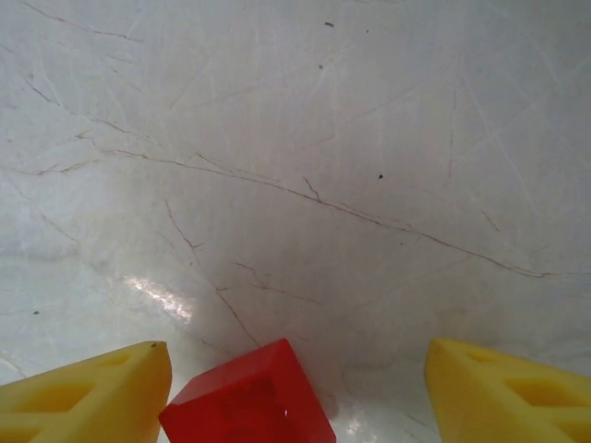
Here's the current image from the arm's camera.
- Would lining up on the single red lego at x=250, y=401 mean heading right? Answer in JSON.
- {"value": false}
